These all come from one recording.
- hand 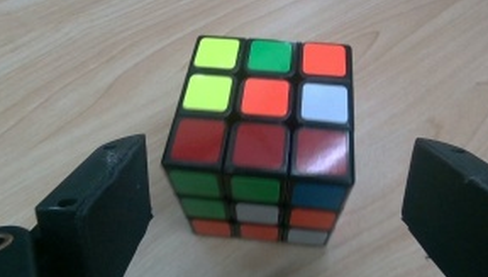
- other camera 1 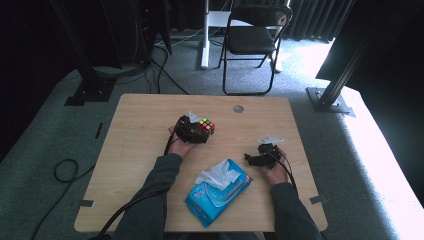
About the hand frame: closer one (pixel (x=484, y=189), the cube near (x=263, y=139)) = pixel (x=484, y=189)
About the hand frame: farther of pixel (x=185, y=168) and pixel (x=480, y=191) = pixel (x=185, y=168)
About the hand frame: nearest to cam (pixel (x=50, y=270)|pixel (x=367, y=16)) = pixel (x=50, y=270)
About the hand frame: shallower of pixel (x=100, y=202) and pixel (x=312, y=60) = pixel (x=100, y=202)
